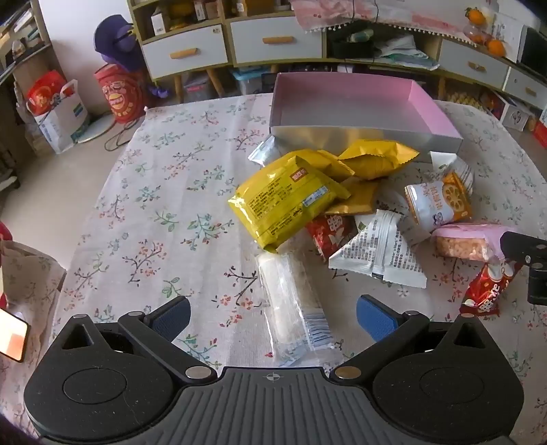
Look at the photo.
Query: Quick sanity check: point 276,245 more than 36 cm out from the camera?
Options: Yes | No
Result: No
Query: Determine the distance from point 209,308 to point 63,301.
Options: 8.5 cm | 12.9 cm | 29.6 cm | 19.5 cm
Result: 19.5 cm
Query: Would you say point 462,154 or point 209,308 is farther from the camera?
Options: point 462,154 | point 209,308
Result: point 462,154
